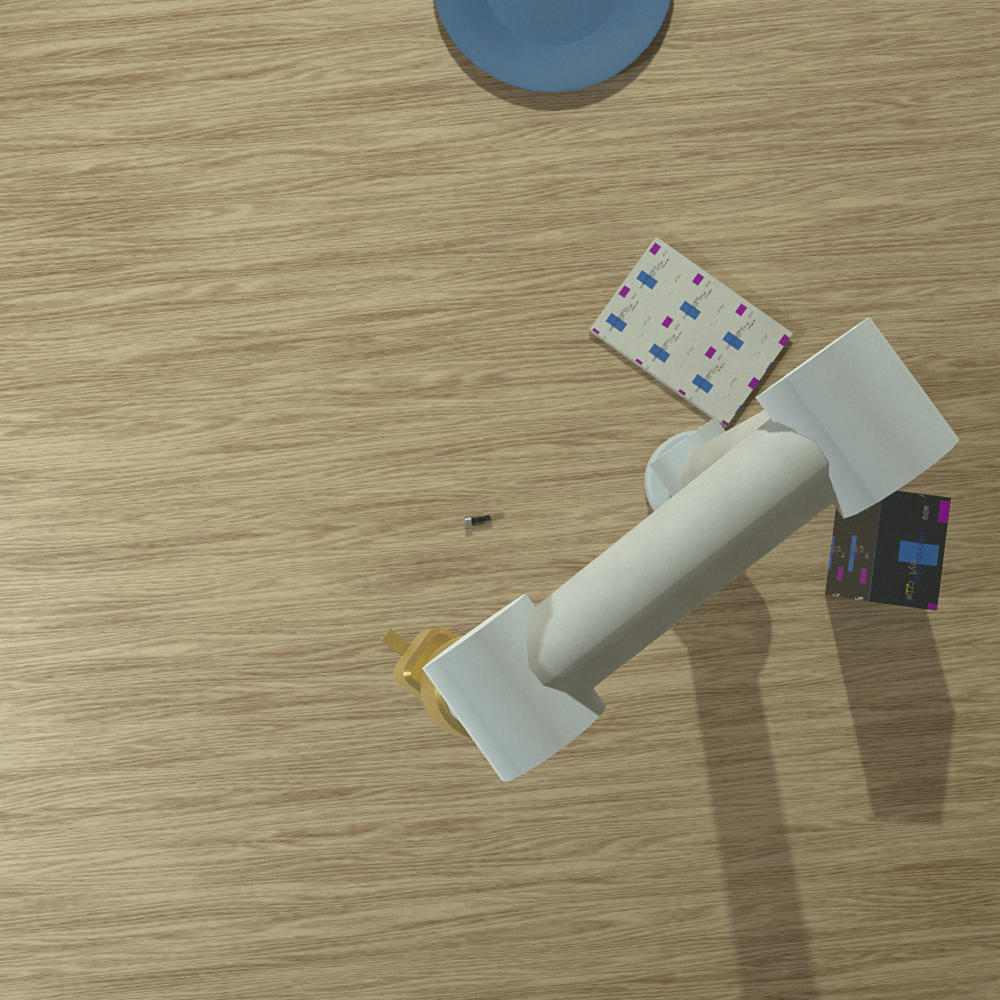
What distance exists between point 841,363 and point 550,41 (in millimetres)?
836

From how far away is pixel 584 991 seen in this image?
1.45 meters

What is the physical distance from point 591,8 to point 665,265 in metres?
0.29

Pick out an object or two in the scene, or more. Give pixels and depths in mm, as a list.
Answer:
- box [891,551]: 1282 mm

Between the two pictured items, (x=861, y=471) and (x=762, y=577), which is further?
(x=762, y=577)

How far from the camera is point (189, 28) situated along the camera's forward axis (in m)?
1.49

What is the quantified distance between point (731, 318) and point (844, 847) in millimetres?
567

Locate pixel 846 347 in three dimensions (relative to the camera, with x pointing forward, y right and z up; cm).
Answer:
(76.8, 19.1, 8.4)

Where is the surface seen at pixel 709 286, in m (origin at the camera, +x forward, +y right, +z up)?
(1.466, 0.221, 0.225)

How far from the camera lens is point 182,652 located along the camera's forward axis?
1470 millimetres

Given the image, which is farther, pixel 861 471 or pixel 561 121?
pixel 561 121

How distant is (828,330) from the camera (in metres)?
1.47

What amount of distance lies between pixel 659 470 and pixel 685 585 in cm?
53.8

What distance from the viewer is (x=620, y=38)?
4.834ft

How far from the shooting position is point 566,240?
58.23 inches

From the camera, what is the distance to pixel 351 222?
1483 millimetres

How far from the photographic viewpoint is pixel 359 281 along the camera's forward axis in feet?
4.86
